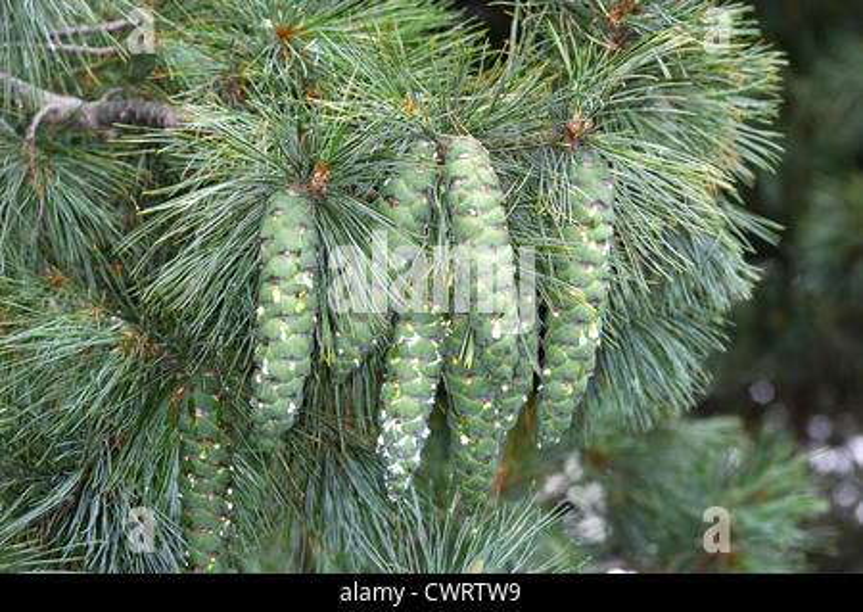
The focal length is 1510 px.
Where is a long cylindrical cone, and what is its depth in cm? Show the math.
Position in the image: (580, 294)
Edges: (553, 444), (595, 152)
Span in the image = sqrt((595 - 553)^2 + (444 - 152)^2) = 295 px
Real span: about 14.5 cm
Distance from the camera = focal length * real span / span in the image = 1510 * 14.5 / 295 = 74.2 cm
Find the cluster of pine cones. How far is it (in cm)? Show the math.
Position in the image: (438, 332)
Edges: (257, 363), (606, 271)
Span in the image = sqrt((606 - 257)^2 + (363 - 271)^2) = 361 px
Real span: about 17.5 cm
Distance from the camera = focal length * real span / span in the image = 1510 * 17.5 / 361 = 73.2 cm
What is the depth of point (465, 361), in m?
0.734
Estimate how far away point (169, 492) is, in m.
0.833
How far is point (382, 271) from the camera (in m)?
0.732
